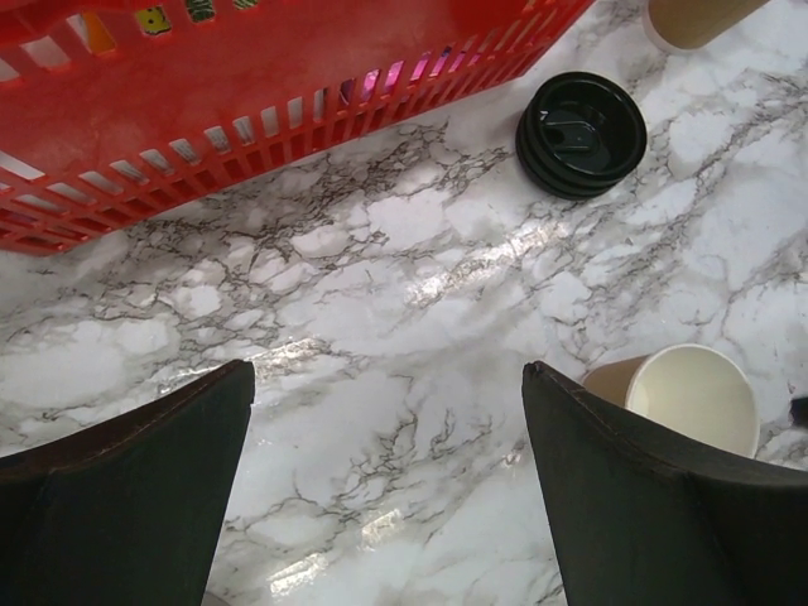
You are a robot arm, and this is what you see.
the black lid at (582, 138) depth value (cm) = 36.8
true width of the black lid at (582, 138) (cm) = 8.5
